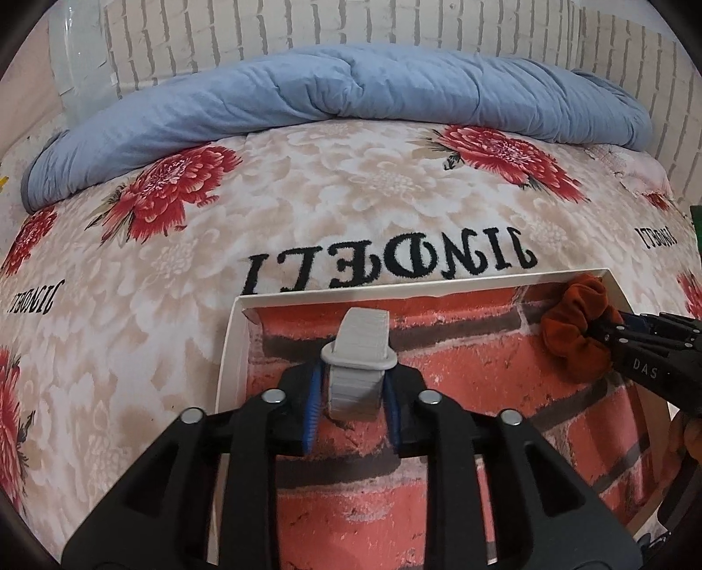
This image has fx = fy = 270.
the point at <221, 250> range from camera: 23.6 centimeters
the rolled blue quilt near <351, 88> depth: 39.7 centimeters
distance the scrunchie near <575, 329> to the rolled blue quilt near <351, 88>: 48.2 centimeters
